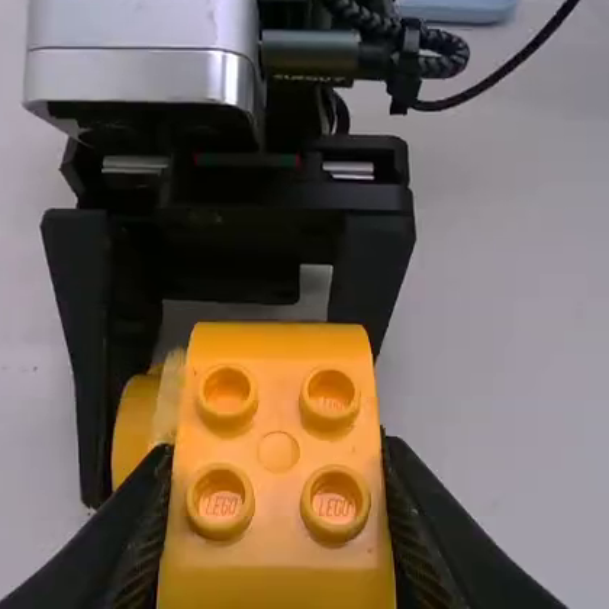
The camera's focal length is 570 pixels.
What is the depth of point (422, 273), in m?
0.238
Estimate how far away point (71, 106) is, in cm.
10.0
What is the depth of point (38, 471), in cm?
17.2
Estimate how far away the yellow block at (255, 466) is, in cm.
8.3
